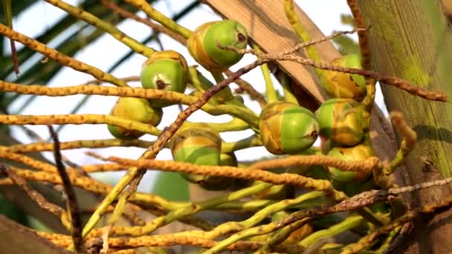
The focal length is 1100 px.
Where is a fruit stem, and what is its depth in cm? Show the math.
Pixel: (333, 230)
Endpoints: (299, 244), (362, 217)
Size in the image = √((362 − 299)² + (244 − 217)²) = 69 px
Actual size ≈ 6.4 cm
Depth = focal length × actual size / size in the image = 1100 × 6.4 / 69 = 102.0 cm
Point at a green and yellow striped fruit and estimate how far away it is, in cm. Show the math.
Pixel: (199, 154)
Endpoints: (186, 127), (218, 189)
Size in the image = √((218 − 186)² + (189 − 127)²) = 70 px
Actual size ≈ 6.3 cm
Depth = focal length × actual size / size in the image = 1100 × 6.3 / 70 = 99.0 cm
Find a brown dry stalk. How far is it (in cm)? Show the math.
Pixel: (233, 174)
Endpoints: (108, 159), (345, 197)
Size in the image = √((345 − 108)² + (197 − 159)²) = 240 px
Actual size ≈ 17.9 cm
Depth = focal length × actual size / size in the image = 1100 × 17.9 / 240 = 82.0 cm
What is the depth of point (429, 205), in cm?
94.5
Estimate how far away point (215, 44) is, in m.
0.989
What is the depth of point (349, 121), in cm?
97.5
